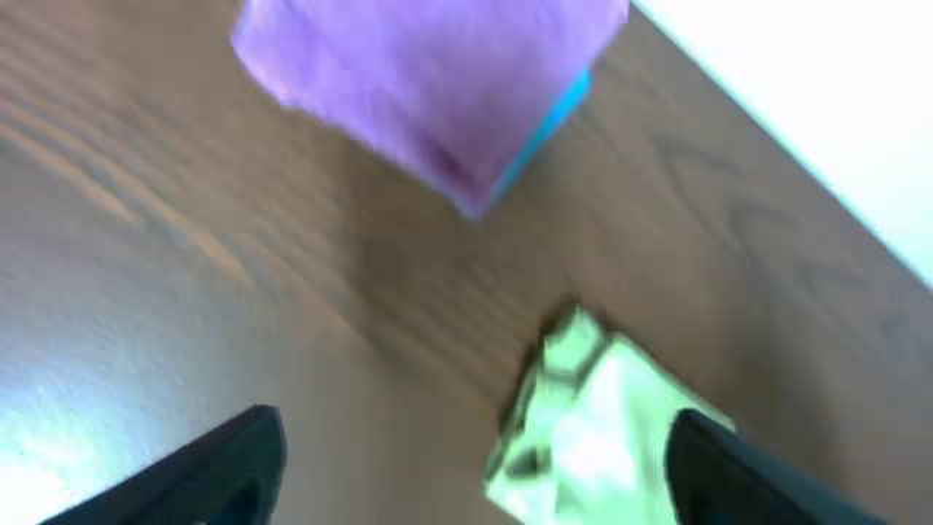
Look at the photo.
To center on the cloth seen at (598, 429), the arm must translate right.
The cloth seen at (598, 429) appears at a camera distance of 11 inches.
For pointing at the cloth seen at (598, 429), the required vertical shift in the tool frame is down.
